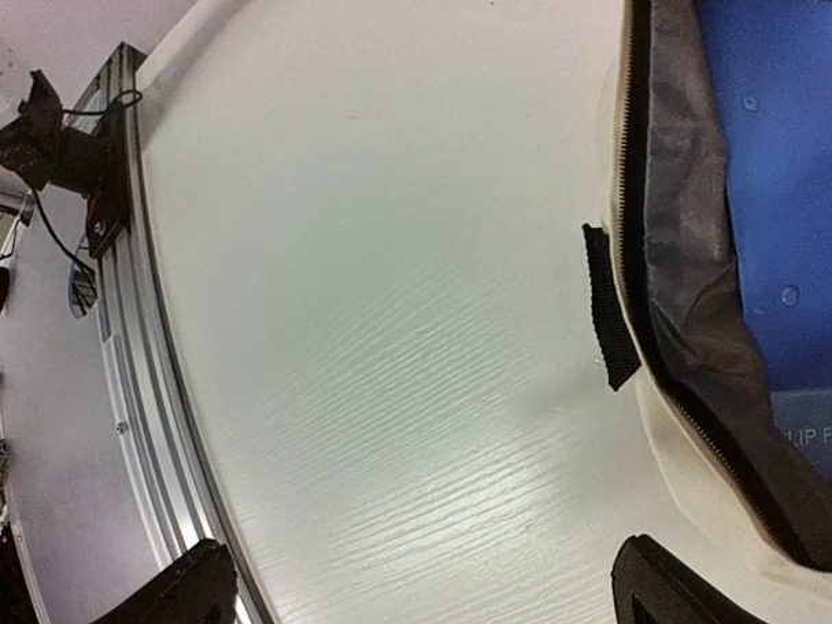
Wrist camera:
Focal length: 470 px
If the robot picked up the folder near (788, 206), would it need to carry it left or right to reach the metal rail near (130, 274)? left
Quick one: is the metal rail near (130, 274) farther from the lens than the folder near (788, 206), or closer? farther
